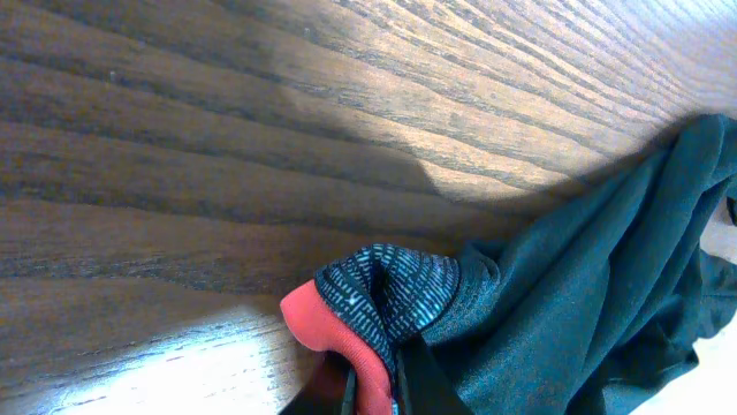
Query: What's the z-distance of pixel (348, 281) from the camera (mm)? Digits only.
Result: 84
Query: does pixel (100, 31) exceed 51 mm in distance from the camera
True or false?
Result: true
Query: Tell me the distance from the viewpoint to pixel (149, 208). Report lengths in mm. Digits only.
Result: 79
